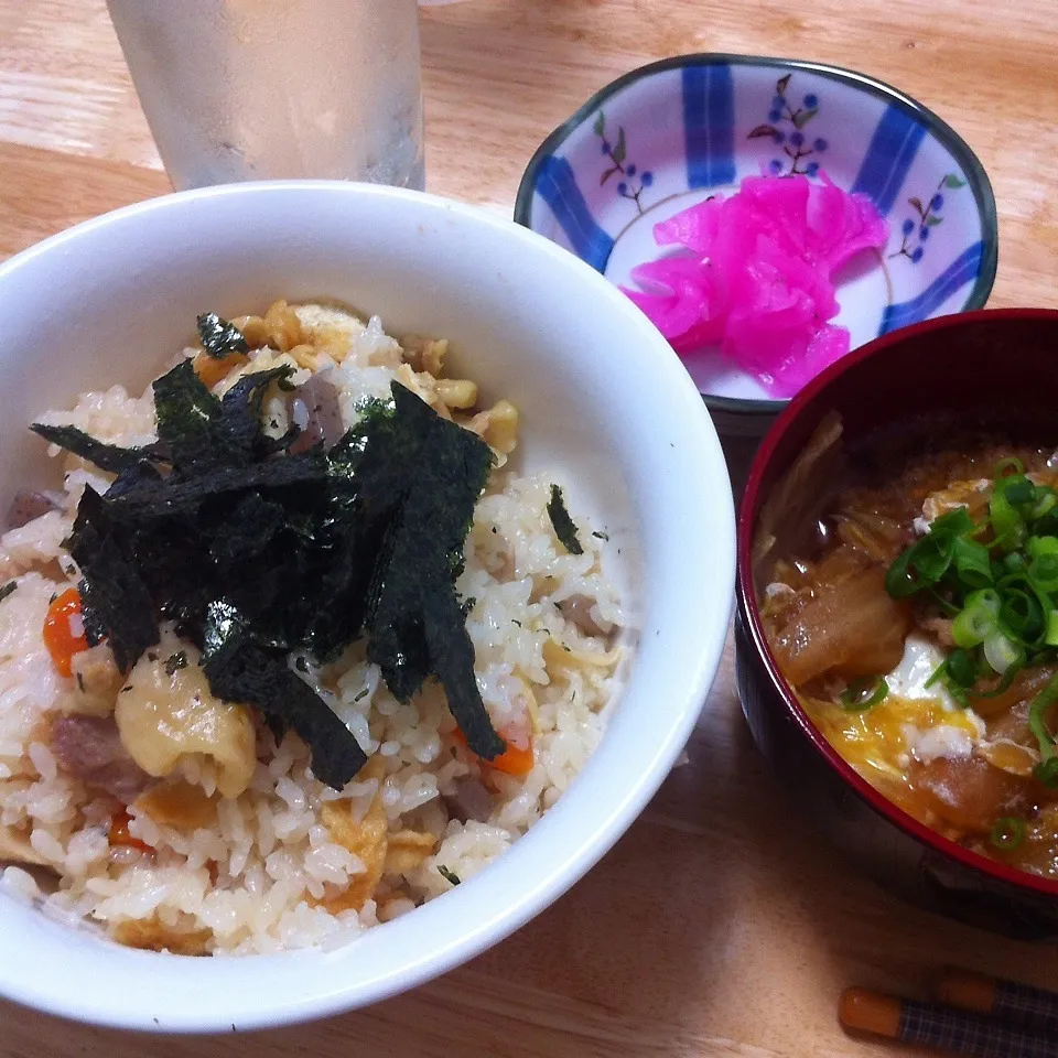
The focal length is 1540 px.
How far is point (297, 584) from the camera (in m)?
0.270
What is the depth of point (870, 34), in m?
0.409
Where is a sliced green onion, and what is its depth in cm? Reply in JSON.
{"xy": [1005, 521], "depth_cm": 30.3}
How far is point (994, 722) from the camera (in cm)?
29.3
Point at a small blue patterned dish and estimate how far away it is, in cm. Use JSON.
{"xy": [779, 137], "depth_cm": 39.4}
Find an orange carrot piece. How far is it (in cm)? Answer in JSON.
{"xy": [63, 630], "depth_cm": 27.2}
